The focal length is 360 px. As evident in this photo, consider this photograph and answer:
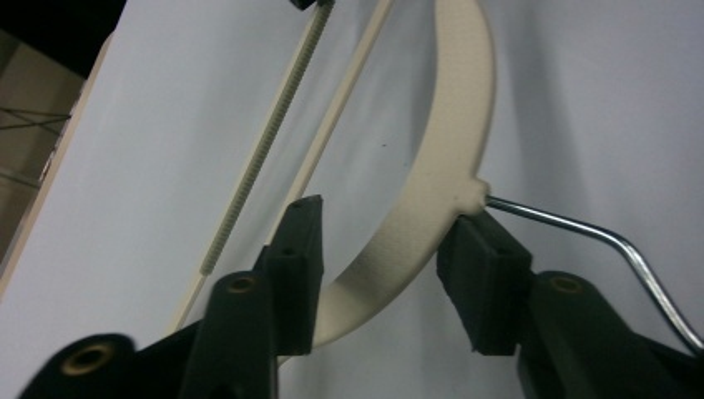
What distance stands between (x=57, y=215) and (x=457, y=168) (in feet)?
1.257

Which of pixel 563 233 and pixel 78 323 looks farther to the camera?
pixel 78 323

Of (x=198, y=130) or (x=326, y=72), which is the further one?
(x=198, y=130)

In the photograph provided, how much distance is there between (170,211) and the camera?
0.239 meters

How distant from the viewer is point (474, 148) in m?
0.086

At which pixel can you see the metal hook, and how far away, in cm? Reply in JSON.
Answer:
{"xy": [581, 225], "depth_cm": 11.5}

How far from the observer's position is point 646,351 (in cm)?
5.2

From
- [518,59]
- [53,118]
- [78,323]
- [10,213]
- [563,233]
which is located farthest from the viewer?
[53,118]

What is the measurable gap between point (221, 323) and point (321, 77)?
179mm

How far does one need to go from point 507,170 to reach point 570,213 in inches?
1.06

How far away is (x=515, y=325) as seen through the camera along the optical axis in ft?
0.238

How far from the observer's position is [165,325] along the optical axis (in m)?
0.200

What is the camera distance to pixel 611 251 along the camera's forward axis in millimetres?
111

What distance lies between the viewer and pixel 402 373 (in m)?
0.129

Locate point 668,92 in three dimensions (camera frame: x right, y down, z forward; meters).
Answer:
(0.106, -0.036, 0.120)

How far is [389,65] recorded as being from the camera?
0.618 ft

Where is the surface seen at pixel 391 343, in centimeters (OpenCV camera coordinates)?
(1.5, 5.4, 13.4)

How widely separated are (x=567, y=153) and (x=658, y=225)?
35 mm
